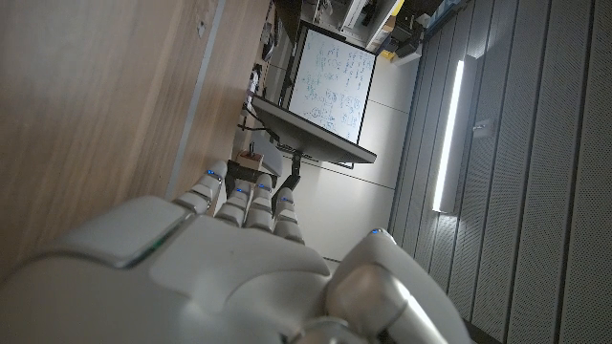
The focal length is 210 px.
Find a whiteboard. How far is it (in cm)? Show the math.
Pixel: (337, 65)
Opposite edges: (295, 77), (367, 95)
Size in pixels = √((367 − 295)² + (95 − 77)²) = 74 px
Physical size ≈ 76.3 cm
Depth = focal length × physical size ÷ size in pixels = 210 × 76.3 ÷ 74 = 216.5 cm
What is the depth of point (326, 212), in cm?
235.9
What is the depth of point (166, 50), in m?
0.18
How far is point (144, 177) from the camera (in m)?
0.19
